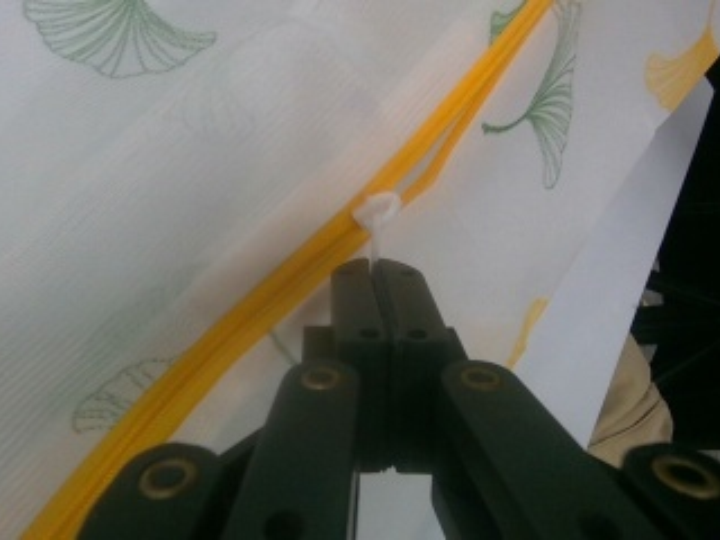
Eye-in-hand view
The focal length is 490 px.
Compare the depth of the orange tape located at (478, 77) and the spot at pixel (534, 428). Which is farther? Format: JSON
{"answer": "orange tape located at (478, 77)"}
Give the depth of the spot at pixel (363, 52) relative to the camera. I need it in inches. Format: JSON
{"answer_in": 6}
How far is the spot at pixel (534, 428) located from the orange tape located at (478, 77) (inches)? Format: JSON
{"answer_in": 6}
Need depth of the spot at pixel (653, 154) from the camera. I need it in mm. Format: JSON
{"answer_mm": 283}
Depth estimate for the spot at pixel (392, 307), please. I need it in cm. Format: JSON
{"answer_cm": 9}
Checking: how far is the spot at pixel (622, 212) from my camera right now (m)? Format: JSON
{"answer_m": 0.25}
